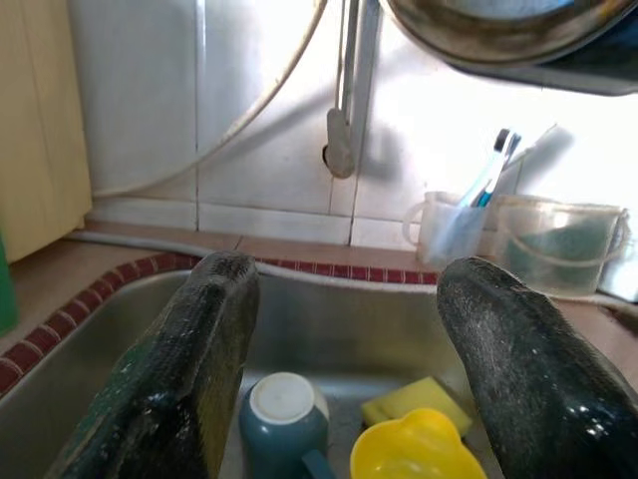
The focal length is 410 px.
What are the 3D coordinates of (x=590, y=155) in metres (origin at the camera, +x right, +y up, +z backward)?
(0.317, 0.097, -0.469)

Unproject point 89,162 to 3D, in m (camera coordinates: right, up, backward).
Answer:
(-0.278, 0.090, -0.474)

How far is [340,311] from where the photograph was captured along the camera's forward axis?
43.9cm

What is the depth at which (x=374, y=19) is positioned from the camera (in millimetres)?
424

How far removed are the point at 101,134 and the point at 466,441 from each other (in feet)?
1.733

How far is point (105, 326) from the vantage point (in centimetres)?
35.1

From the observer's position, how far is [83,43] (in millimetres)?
433

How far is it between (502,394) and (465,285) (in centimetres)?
2.6

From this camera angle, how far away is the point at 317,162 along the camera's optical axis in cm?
47.7

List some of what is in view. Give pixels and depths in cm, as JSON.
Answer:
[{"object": "yellow sponge", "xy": [415, 400], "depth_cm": 43.6}, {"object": "yellow cup", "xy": [419, 455], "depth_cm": 35.5}, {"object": "blue cup", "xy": [282, 414], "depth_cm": 32.5}]

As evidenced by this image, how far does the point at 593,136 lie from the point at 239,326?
523mm

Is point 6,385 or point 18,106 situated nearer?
point 6,385

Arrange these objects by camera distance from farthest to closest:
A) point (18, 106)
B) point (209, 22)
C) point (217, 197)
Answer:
point (217, 197), point (209, 22), point (18, 106)

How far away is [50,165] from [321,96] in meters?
0.282

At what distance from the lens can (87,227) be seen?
468mm

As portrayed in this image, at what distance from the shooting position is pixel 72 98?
0.411 metres

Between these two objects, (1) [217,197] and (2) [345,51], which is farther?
(1) [217,197]

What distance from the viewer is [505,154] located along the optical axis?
15.26 inches
